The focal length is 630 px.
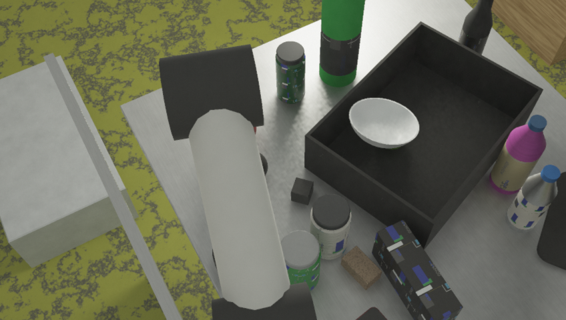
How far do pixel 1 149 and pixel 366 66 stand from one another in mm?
1396

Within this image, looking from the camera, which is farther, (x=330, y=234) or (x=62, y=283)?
(x=62, y=283)

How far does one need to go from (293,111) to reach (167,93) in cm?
81.3

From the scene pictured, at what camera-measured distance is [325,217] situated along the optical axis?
1.107 metres

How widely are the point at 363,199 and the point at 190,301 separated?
1065 mm

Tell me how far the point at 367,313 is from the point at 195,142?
650 mm

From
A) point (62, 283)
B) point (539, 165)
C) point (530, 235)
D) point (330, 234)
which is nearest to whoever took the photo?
point (330, 234)

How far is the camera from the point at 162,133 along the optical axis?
138.5 centimetres

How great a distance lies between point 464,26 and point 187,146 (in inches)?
25.83

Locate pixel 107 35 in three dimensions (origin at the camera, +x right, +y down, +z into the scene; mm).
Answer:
(-777, -550, 2770)

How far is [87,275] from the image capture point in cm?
217.0

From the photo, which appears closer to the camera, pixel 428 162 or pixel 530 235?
pixel 530 235

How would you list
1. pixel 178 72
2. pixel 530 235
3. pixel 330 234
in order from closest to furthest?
pixel 178 72 < pixel 330 234 < pixel 530 235

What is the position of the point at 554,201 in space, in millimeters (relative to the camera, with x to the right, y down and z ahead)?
(548, 84, 1264)

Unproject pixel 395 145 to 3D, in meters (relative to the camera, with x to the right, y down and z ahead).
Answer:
(0.216, -0.028, 1.204)

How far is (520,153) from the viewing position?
1.166 metres

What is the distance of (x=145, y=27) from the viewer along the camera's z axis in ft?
9.164

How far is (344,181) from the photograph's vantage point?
49.02 inches

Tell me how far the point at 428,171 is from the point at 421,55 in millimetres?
297

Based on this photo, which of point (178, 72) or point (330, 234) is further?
point (330, 234)

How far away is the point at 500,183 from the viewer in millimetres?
1266

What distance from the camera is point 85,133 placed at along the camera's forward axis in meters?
1.129

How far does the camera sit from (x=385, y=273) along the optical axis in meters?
1.195
